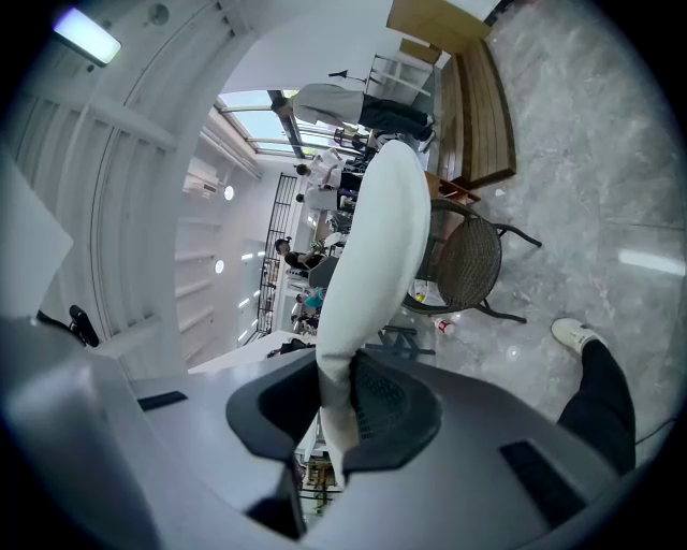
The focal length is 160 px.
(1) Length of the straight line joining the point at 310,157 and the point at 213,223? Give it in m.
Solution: About 4.6 metres.
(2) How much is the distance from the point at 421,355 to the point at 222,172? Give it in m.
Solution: About 7.8 metres.
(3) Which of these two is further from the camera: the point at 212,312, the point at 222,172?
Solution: The point at 212,312.
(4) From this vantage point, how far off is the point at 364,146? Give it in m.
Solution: About 2.8 metres.
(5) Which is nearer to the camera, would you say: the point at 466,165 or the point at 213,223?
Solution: The point at 466,165.
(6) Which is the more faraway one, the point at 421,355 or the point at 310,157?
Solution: The point at 310,157.
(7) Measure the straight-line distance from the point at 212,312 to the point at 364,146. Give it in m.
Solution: About 8.3 metres.
